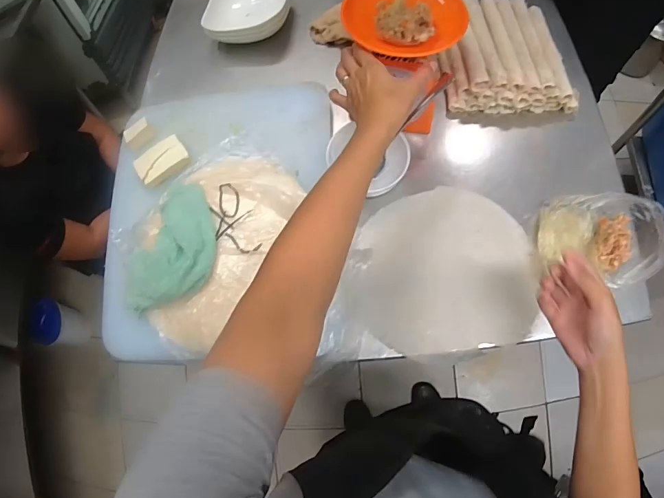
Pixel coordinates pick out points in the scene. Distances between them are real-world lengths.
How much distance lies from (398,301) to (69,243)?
0.874m

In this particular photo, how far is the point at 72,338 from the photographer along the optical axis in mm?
1328

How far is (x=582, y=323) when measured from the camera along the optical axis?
0.359 m

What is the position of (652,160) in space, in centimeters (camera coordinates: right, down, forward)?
(116.2, -32.0, 119.3)

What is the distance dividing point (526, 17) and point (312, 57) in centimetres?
36.9

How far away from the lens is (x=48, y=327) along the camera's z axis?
1271 mm

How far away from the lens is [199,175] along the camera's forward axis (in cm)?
56.6

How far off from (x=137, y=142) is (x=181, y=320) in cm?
28.6

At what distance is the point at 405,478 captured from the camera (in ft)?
0.950

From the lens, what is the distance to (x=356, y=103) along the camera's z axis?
0.463 metres

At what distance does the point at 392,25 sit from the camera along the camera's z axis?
0.435m

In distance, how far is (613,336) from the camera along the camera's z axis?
1.071 feet

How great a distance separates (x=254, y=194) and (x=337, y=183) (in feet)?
0.580

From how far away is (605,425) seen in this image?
1.051 feet

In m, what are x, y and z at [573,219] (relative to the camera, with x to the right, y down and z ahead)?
(0.300, -0.035, 0.467)

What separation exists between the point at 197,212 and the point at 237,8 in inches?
15.39

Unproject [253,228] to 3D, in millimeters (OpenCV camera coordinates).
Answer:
(-100, -25, 529)
